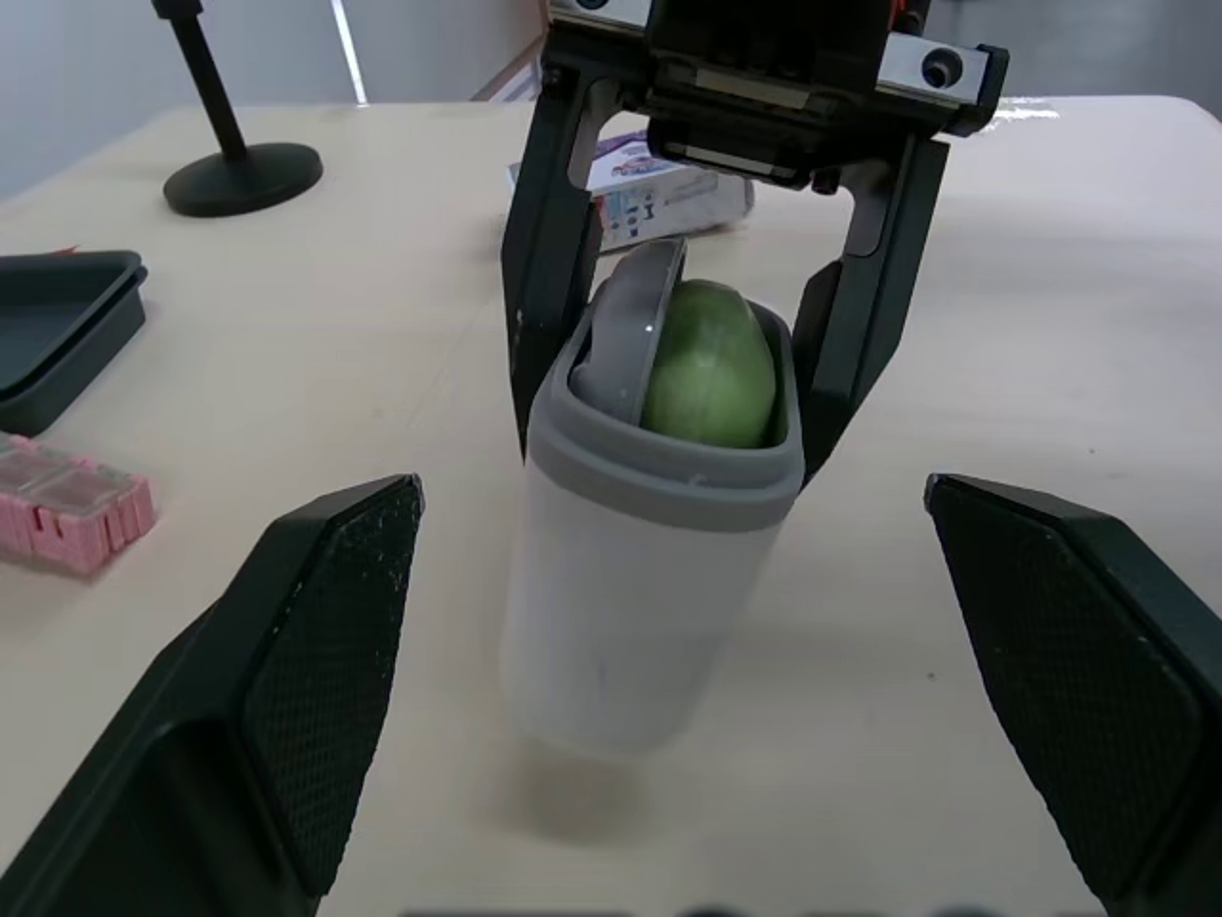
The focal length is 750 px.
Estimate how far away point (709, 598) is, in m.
0.116
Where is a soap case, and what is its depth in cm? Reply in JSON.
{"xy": [646, 575], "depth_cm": 11.2}
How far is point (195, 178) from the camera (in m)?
0.499
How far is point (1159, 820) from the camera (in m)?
0.061
